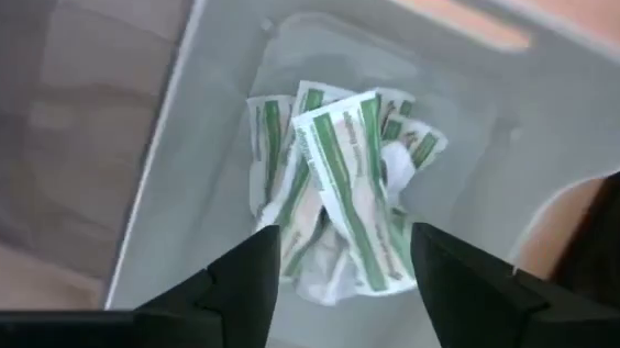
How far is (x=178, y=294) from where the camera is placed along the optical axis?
0.207ft

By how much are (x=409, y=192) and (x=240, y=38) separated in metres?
0.117

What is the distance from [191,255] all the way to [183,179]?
4.5 centimetres

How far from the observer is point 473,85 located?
7.01 inches

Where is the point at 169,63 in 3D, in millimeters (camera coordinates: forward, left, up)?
(180, 71, 56)

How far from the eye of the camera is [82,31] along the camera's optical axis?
0.177 m

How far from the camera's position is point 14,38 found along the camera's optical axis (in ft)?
0.587

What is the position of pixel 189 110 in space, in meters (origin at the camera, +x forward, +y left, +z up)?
(0.182, 0.061, 0.033)

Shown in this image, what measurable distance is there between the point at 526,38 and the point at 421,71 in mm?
52

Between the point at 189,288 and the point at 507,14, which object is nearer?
the point at 189,288

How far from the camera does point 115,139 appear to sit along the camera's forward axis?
189mm

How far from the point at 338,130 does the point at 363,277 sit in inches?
2.44

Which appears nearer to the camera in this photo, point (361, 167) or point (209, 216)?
point (361, 167)

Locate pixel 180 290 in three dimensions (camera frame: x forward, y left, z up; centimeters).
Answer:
(6.5, 2.4, -2.1)

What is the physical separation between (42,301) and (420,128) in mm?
240

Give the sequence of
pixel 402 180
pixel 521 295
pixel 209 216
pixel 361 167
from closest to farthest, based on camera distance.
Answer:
pixel 521 295, pixel 361 167, pixel 402 180, pixel 209 216

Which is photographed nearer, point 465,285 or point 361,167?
point 465,285

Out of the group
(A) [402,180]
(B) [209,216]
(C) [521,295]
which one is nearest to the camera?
(C) [521,295]

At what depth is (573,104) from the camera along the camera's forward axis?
0.585ft

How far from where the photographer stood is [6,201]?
0.650ft

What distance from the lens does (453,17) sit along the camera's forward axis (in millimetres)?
171

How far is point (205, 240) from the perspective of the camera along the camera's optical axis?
0.200 m

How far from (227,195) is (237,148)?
1.06 inches
